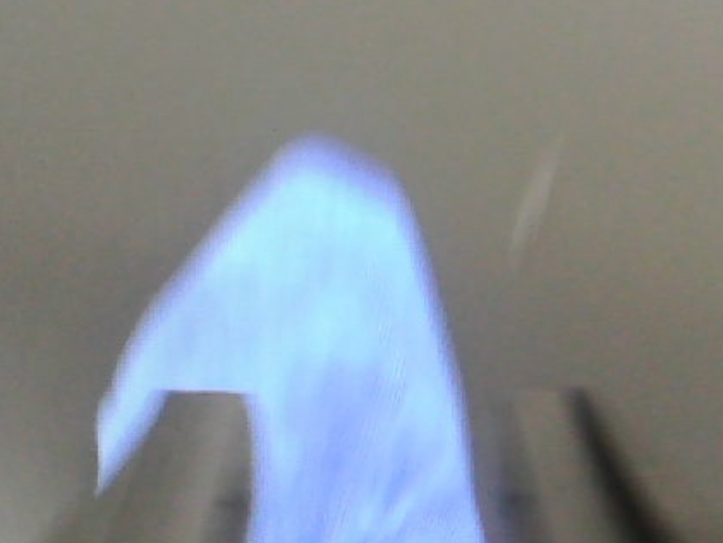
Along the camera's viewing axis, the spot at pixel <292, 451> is 0.211m out.
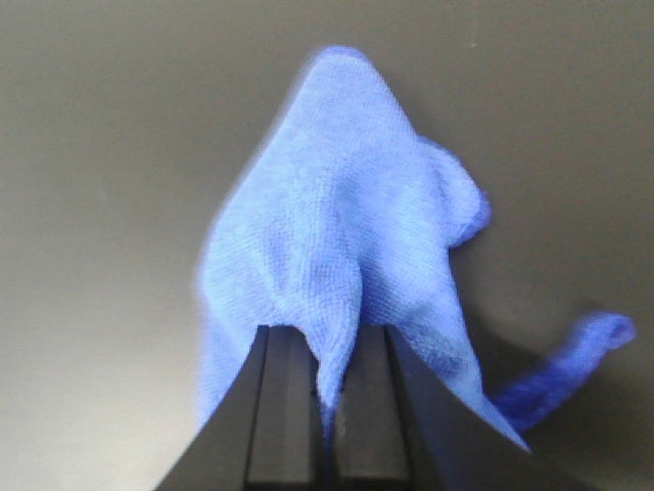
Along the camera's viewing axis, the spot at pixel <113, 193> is 0.175m out.
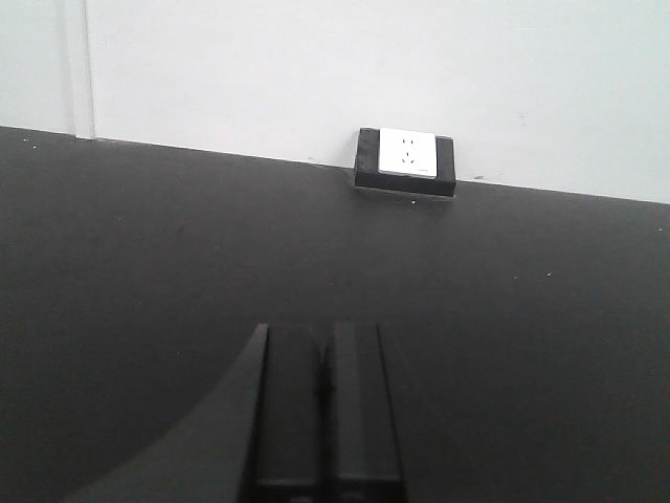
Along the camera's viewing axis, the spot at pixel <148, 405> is 0.332m out.
